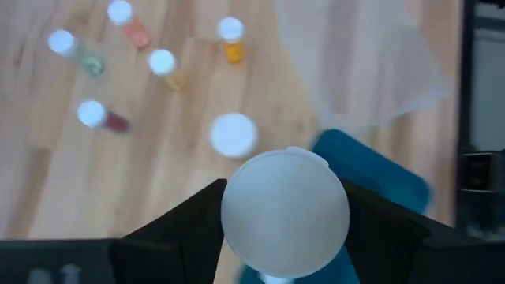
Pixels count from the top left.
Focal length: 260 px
**Question:** i need the depth for the white cap at column 233, row 129
A rough figure will do. Write numbers in words.
**Answer:** Twenty-five centimetres.

**Question:** Distance of the yellow-pill bottle at column 230, row 27 from the lens? A rough figure will do. Write numbers in words.
**Answer:** Twenty-seven centimetres.

**Question:** Can I get the width of the white cap at column 233, row 129? A rough figure will do. Write numbers in words.
**Answer:** Five centimetres.

**Question:** Tell me the distance between the white cap at column 233, row 129 and the yellow-pill bottle at column 230, row 27. A rough figure will do. Write numbers in words.
**Answer:** Eleven centimetres.

